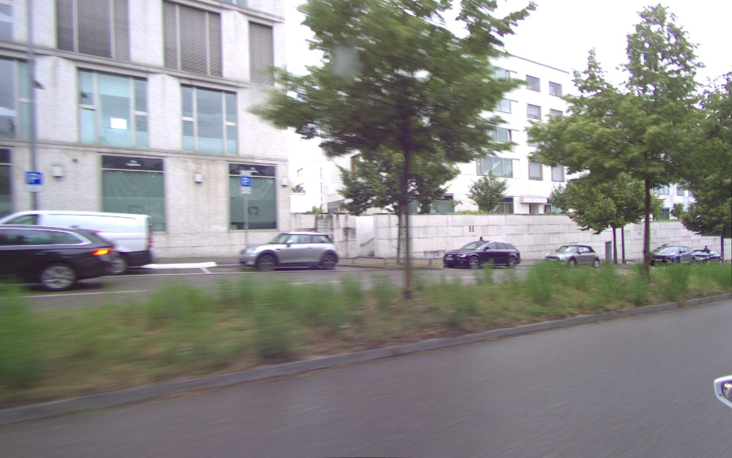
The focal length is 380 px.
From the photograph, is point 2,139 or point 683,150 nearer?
point 683,150

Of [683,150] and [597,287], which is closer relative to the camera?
[597,287]

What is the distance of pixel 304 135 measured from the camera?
705 centimetres

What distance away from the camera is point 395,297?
6439 mm

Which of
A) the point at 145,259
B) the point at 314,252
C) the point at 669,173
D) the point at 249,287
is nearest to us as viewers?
the point at 249,287

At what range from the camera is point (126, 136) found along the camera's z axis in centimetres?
1812

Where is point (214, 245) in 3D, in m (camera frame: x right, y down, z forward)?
(-8.11, 0.68, 19.67)

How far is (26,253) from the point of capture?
27.3 feet

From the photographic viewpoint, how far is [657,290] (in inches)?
358

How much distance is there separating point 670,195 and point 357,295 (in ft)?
222

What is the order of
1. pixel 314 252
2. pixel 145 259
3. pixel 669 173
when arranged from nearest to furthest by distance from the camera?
pixel 669 173 < pixel 145 259 < pixel 314 252

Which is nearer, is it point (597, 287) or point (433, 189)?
point (597, 287)

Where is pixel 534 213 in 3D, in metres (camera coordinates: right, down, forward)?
(14.49, -1.50, 32.82)

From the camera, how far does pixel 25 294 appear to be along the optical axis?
418 cm

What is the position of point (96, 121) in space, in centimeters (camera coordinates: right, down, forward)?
(-1277, -495, 1759)

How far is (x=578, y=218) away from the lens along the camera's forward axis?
27202 millimetres

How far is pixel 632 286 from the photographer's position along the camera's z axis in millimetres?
8329

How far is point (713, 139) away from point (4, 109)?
25719 mm

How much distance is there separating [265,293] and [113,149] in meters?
16.1

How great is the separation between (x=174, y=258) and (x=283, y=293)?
38.5 ft

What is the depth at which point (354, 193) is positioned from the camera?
17.7 m

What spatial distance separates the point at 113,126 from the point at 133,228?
915cm

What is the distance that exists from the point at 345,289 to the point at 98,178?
1653 centimetres
